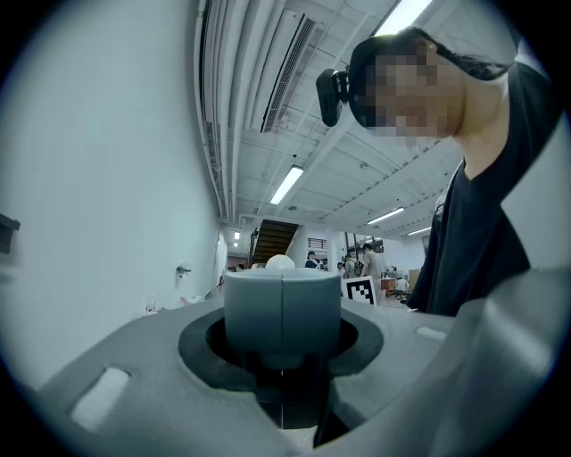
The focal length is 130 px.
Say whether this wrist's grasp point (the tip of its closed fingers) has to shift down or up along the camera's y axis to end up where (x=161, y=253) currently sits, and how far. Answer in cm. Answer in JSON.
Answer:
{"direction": "down", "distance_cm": 20.1}

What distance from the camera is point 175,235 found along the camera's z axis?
4.194 feet

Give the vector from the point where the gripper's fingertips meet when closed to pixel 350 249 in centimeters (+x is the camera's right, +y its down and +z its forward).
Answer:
(241.5, 76.7, 432.9)

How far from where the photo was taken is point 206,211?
8.078 ft

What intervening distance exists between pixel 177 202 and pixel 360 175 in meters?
2.974

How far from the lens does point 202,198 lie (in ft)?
6.799

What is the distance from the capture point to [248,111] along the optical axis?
113.2 cm

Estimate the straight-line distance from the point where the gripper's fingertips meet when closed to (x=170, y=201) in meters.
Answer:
1.499

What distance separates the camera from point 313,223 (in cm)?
420.8

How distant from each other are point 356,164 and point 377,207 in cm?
199.3

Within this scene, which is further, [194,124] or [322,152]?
[322,152]

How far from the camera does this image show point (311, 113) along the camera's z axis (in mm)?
1360

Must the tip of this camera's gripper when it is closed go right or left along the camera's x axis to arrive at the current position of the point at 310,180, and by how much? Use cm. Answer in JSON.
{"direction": "right", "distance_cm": 58.4}

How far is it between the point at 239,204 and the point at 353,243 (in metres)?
4.020

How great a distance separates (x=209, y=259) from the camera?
10.310 ft

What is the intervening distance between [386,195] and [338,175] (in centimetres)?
153.2

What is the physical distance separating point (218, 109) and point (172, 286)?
1.993 metres

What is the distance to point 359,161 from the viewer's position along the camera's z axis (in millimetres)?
1998

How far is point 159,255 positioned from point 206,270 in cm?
219.2

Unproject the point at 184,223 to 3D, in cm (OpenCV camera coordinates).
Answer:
(-123.1, -3.4, 149.9)

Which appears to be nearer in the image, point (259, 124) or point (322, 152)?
point (259, 124)

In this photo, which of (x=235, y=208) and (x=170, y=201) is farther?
(x=235, y=208)

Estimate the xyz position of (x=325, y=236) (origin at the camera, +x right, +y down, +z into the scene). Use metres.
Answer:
(1.440, 0.323, 4.331)

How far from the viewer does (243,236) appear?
4.274 metres

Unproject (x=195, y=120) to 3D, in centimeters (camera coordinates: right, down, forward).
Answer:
(-96.1, -118.5, 113.5)

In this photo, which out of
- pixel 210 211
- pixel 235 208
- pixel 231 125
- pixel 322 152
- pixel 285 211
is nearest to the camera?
pixel 231 125

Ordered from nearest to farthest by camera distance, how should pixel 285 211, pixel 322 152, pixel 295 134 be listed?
pixel 295 134 → pixel 322 152 → pixel 285 211
